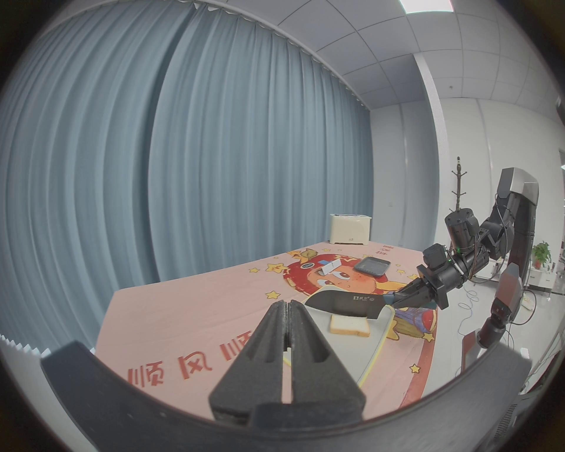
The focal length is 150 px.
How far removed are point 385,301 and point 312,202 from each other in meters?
1.339

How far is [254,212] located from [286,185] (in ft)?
1.220

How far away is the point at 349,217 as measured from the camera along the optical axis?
2.616 ft

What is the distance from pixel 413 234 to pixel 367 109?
2.548 meters

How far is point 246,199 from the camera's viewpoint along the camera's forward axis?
1.060m

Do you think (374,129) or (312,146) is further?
(374,129)

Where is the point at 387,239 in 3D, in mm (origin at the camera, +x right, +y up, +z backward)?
(2006, -266, -2544)

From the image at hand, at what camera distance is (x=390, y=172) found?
7.770 ft

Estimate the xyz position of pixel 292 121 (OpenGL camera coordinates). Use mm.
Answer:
(100, 947, -1236)

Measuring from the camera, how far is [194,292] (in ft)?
1.198

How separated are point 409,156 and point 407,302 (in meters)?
3.016

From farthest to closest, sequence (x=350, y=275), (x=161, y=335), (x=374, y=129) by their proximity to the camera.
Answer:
(x=374, y=129) > (x=350, y=275) > (x=161, y=335)

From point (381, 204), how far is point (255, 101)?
2690mm

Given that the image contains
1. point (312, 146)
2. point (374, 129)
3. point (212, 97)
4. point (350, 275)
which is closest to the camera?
point (350, 275)

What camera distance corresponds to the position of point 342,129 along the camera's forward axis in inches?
69.50

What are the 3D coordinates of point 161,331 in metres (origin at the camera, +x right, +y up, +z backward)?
(-0.236, -0.209, -0.213)

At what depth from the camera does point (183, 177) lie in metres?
0.773

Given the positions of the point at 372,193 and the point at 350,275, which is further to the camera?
the point at 372,193

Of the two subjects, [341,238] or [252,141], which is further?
[252,141]

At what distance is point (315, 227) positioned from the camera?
162.7cm

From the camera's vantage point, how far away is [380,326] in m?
0.242

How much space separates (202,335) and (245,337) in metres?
0.084

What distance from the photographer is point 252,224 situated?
1.130 meters
